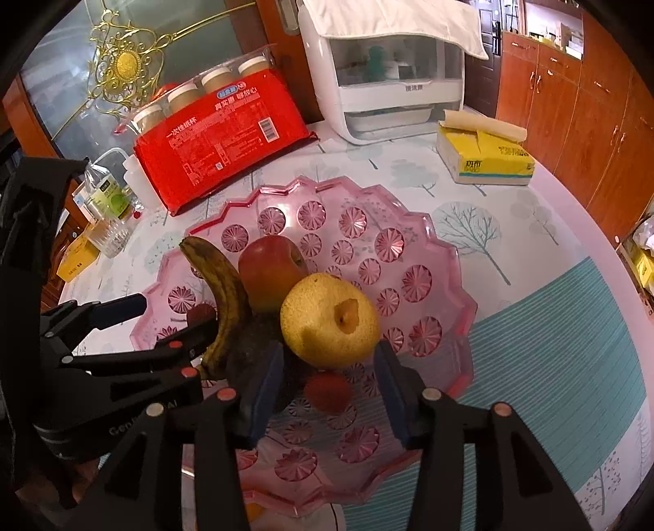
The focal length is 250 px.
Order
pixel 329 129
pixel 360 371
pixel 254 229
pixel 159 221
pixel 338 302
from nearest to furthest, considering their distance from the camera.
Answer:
pixel 338 302 < pixel 360 371 < pixel 254 229 < pixel 159 221 < pixel 329 129

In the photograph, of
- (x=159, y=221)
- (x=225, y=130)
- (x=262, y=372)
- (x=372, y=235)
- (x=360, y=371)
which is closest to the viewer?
(x=262, y=372)

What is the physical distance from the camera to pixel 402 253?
19.7 cm

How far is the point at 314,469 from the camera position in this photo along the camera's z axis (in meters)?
0.117

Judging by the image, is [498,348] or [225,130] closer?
[498,348]

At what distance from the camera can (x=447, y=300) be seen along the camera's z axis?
0.154 metres

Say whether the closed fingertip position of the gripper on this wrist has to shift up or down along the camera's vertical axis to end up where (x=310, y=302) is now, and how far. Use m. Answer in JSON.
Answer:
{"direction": "up", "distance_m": 0.023}

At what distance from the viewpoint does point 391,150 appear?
0.358 metres

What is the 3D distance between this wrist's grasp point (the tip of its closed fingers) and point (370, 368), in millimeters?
68

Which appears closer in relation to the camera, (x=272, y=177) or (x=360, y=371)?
(x=360, y=371)

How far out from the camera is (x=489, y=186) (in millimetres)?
283

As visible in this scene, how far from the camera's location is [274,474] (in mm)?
117

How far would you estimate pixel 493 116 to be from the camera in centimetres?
178.2

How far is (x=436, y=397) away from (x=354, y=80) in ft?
1.253

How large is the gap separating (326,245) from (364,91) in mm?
246

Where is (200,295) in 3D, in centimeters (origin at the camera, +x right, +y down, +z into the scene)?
(-12.8, 1.4, 22.8)

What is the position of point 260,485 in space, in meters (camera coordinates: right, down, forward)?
(-0.040, 0.121, 0.108)

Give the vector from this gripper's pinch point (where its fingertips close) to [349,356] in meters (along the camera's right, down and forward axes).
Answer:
(0.013, 0.012, 0.027)

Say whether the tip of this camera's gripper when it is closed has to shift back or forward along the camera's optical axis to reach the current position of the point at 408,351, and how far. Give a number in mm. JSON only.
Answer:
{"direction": "forward", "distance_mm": 35}

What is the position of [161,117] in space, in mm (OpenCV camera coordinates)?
(-270, -267, 272)

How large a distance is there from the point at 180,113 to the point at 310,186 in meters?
0.275

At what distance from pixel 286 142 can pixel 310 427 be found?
1.346 ft

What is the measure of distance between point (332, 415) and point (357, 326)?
0.068m

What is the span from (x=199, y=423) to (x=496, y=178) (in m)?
0.398

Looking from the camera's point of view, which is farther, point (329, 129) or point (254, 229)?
point (329, 129)

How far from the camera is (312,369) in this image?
169mm

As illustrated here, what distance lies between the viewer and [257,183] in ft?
1.219
